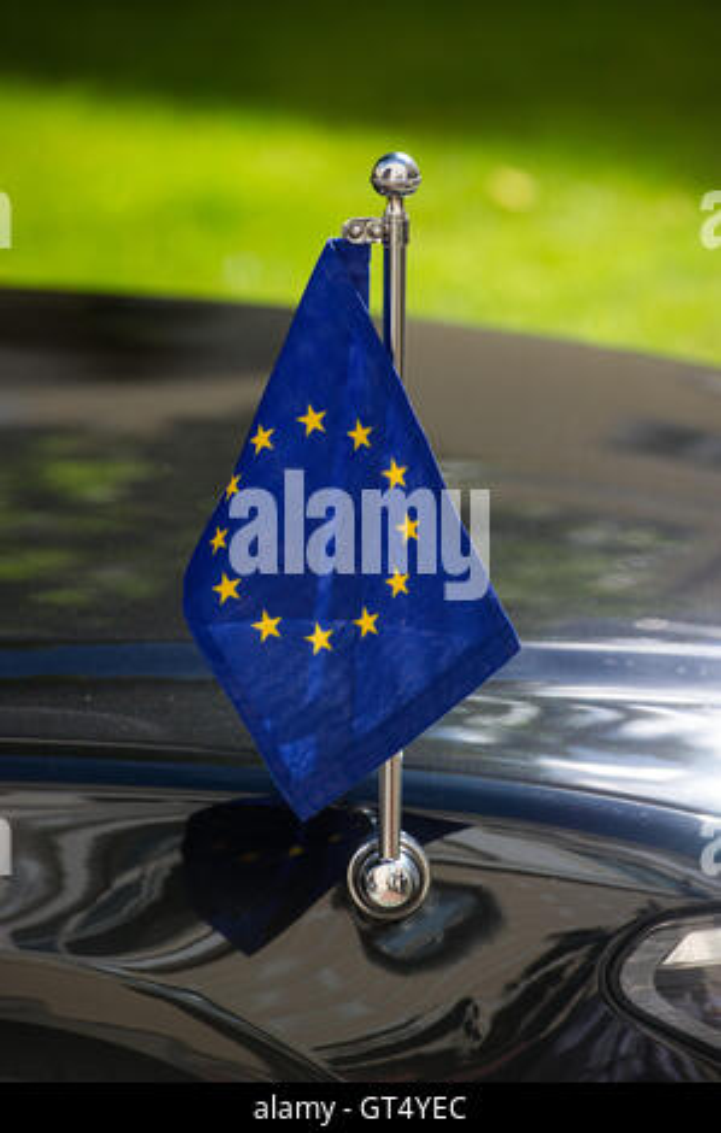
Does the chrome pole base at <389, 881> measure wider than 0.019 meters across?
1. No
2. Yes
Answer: 2
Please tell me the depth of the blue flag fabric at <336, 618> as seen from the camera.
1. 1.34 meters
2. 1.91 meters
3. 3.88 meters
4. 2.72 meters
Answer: 1
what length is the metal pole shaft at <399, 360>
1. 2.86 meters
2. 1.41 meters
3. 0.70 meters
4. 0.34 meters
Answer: 4
